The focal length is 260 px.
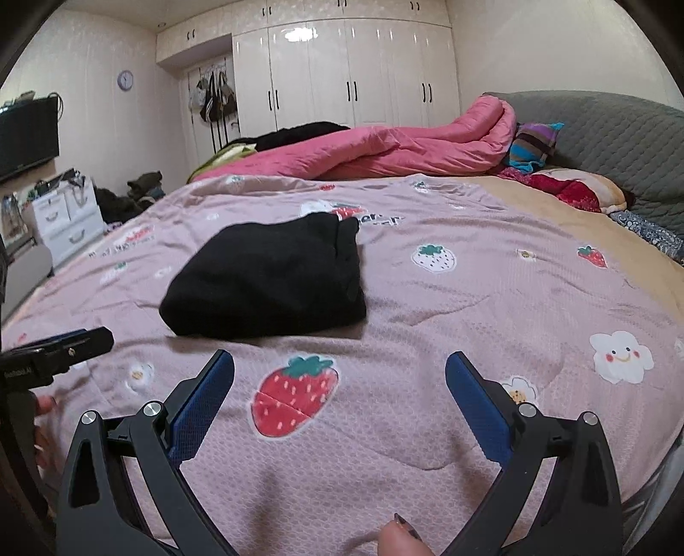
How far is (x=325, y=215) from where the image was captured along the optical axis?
14.15 inches

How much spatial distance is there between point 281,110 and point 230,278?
8.871 feet

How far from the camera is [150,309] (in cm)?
28.5

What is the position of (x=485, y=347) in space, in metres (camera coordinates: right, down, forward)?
(0.104, 0.047, 0.163)

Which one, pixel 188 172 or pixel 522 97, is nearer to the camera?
pixel 522 97

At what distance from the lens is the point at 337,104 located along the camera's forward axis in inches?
87.76

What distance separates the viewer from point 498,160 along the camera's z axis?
103.4 centimetres

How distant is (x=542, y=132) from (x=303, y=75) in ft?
7.432

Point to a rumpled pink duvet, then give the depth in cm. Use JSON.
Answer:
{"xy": [385, 150], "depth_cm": 99.0}

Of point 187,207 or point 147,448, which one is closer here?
point 147,448

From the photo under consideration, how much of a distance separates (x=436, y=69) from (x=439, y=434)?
3.160 m

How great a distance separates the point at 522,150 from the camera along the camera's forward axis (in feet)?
3.103

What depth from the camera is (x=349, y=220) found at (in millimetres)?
352

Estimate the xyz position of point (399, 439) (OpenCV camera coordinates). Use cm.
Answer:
(3.2, 8.7, 12.3)

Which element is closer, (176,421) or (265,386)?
(176,421)

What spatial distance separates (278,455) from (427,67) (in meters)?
3.164

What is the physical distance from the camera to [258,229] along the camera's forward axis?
34.0 cm

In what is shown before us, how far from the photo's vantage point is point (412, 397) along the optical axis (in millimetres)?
146

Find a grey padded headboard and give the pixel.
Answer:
(620, 137)
